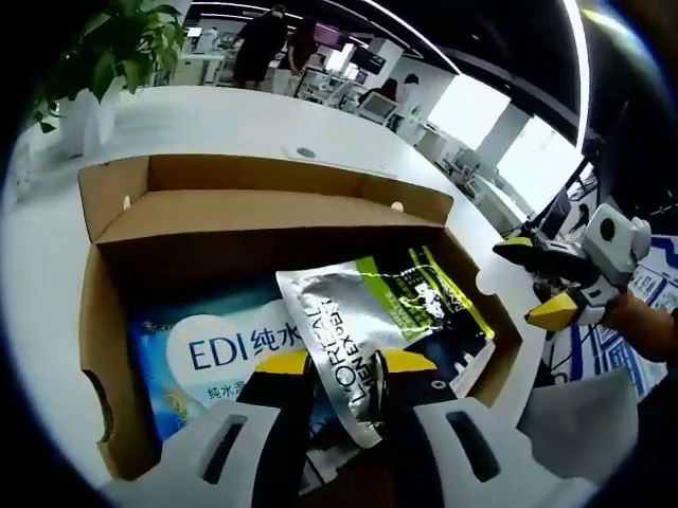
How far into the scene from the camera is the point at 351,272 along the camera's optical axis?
165mm

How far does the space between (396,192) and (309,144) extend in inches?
10.78

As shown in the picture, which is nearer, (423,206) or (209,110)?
(423,206)

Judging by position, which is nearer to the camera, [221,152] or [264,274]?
[264,274]

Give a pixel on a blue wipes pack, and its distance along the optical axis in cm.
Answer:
(217, 349), 10.9 cm

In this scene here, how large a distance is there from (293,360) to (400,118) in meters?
3.884

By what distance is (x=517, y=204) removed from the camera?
3546 millimetres

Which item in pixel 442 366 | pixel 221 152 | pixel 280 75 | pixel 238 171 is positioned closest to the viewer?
pixel 442 366

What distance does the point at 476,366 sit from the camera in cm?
14.7

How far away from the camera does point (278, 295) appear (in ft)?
0.484

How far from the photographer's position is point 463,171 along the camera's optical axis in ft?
12.758

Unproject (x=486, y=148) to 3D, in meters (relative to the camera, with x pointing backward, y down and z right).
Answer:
(-3.915, -2.322, 3.129)

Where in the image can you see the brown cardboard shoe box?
(101,316)

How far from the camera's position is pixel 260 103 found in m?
0.561

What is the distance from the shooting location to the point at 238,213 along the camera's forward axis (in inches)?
5.40

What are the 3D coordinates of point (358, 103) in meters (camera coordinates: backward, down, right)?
(-2.508, -1.984, 0.156)

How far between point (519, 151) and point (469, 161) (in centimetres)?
127.3

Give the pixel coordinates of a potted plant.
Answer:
(111, 48)

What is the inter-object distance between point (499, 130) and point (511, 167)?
0.916 meters

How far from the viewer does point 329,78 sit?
3812 millimetres
